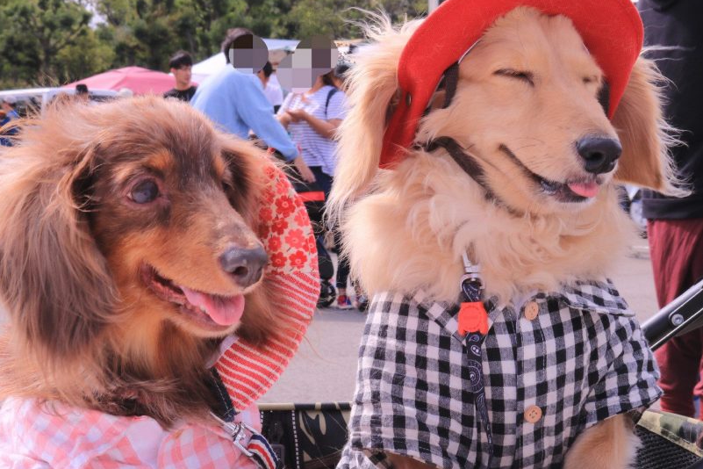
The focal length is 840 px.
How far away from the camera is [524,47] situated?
2073mm

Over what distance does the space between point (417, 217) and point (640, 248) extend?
29.9 ft

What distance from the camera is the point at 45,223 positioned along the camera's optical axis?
1618 millimetres

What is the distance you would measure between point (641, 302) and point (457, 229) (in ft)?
18.2

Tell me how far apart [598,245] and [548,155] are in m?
0.35

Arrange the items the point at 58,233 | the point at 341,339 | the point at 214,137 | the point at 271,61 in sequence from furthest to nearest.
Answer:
1. the point at 271,61
2. the point at 341,339
3. the point at 214,137
4. the point at 58,233

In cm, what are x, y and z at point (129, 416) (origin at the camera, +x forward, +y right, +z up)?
(173, -46, -38)

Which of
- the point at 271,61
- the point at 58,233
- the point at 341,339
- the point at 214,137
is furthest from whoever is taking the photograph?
the point at 271,61

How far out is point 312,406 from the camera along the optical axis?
2598 millimetres

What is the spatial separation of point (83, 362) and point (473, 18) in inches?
47.2

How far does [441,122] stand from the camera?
84.2 inches

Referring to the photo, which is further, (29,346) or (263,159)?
(263,159)

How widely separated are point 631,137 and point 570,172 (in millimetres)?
471

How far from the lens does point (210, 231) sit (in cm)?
169

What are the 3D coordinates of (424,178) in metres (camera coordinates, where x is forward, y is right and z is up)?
(2.18, 0.19, 0.14)

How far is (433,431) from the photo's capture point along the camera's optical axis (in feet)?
6.37

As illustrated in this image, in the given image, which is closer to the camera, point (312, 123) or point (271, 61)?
point (312, 123)

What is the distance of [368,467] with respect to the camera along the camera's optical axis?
2129 millimetres

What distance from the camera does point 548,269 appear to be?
82.4 inches

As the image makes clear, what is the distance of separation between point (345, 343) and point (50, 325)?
4.36 metres

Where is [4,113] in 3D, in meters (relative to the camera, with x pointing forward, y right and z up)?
(17.02, -7.05, 2.45)

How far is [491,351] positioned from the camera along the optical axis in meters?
1.97

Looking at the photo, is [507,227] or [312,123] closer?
[507,227]
